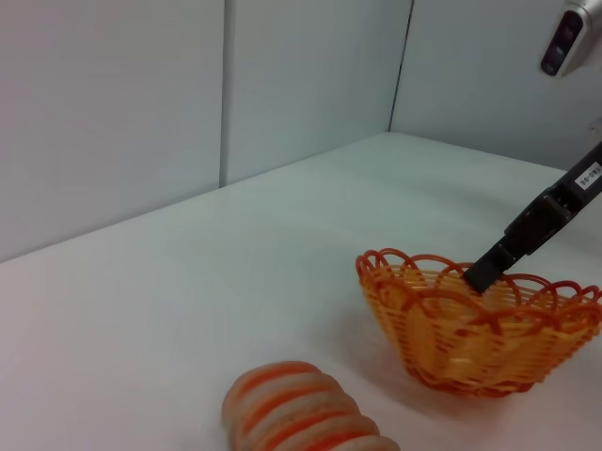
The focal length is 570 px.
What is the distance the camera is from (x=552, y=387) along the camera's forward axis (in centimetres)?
33.9

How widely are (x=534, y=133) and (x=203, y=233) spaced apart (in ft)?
1.787

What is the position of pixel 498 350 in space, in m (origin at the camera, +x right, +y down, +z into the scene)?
(0.097, 0.059, 0.275)

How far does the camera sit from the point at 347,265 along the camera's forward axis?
45.8 centimetres

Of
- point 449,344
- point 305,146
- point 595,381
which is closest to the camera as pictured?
point 449,344

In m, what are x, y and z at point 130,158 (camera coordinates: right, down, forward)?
(-0.138, -0.059, 0.484)

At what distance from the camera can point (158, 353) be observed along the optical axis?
1.092 feet

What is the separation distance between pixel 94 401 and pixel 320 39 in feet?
1.629

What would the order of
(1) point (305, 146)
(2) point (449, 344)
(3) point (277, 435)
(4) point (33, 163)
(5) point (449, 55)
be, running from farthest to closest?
(5) point (449, 55), (1) point (305, 146), (4) point (33, 163), (2) point (449, 344), (3) point (277, 435)

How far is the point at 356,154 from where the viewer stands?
2.501 ft

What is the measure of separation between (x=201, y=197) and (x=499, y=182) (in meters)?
0.371

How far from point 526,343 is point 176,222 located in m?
0.320

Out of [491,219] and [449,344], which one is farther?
[491,219]

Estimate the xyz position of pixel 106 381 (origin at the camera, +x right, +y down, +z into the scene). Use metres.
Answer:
(-0.100, 0.082, 0.308)

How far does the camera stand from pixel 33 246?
1.422 feet

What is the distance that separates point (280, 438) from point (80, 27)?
0.321 metres

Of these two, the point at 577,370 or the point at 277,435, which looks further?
the point at 577,370

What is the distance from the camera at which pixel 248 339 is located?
0.354 m

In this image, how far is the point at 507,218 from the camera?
0.591m

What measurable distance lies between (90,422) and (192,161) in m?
0.310

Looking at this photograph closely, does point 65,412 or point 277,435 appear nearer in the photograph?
point 277,435

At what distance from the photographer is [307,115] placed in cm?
68.8

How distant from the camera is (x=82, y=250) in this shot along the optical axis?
0.440 metres
